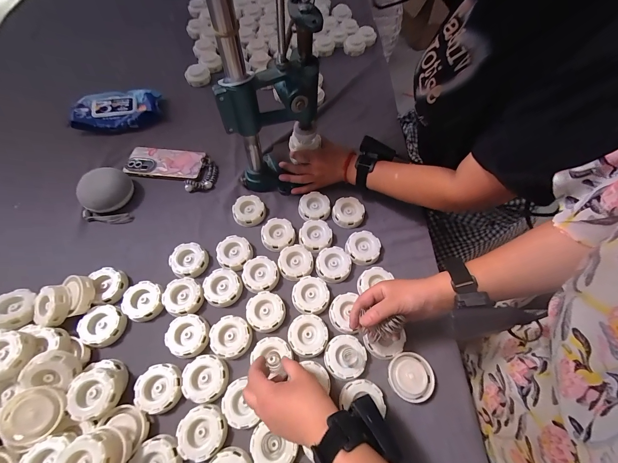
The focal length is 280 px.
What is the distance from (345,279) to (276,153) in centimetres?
31.7

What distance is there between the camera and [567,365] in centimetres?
22.5

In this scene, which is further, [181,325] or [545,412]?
[181,325]

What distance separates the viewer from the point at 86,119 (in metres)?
0.637

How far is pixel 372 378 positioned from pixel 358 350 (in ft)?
0.153

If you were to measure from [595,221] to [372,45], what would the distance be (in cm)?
79.8

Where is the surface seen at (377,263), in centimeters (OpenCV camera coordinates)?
(12.7, 5.9, 52.0)

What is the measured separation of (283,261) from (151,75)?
1.249m

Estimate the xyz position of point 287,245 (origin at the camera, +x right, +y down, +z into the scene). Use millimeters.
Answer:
(-41, 26, 520)

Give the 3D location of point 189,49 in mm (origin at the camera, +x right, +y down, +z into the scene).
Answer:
(-484, -740, 1129)

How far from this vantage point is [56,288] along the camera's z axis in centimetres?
44.6

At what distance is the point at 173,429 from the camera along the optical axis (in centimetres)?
39.9

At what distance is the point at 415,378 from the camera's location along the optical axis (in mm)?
412

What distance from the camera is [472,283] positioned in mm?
339

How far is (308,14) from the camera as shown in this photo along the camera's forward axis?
0.357 meters

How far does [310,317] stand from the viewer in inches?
17.72

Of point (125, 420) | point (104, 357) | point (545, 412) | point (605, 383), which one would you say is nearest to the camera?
point (605, 383)

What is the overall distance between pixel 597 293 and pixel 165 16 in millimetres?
1257

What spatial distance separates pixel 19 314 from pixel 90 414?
0.214 meters

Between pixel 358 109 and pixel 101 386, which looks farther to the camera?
pixel 358 109

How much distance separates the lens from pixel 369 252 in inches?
19.96

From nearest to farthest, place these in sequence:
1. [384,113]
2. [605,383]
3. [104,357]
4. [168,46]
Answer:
[605,383], [104,357], [384,113], [168,46]

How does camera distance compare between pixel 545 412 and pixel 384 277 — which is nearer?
pixel 545 412
